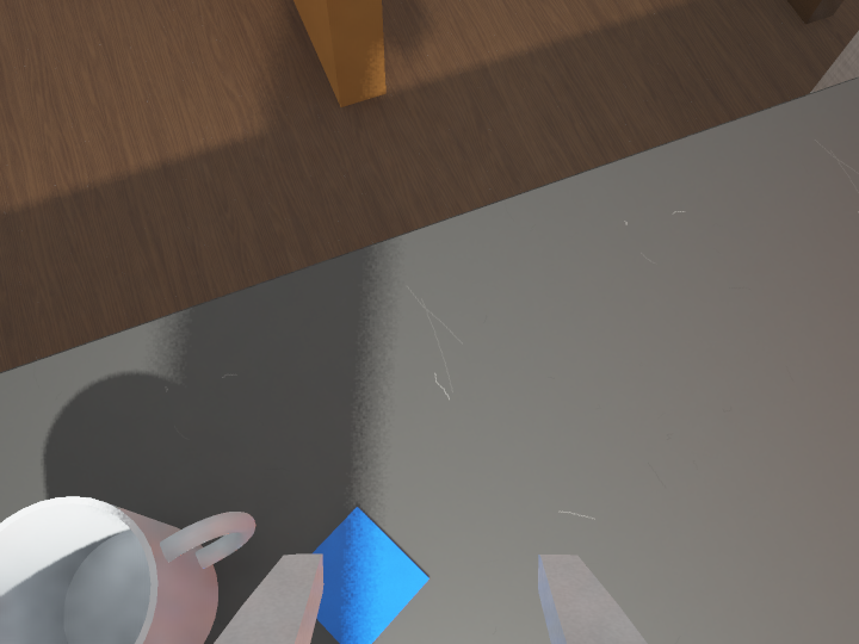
In the photo, the mug is found to the left of the gripper.
In the photo, the point at (400, 562) is found to the left of the gripper.
In the photo, the tile is found to the left of the gripper.
In the photo, the point at (632, 255) is found to the right of the gripper.
In the photo, the point at (598, 576) is found to the right of the gripper.
Relative to the camera, the mug sits at a depth of 39.1 centimeters.
To be level with the tile, the gripper must still advance 23.1 centimeters.
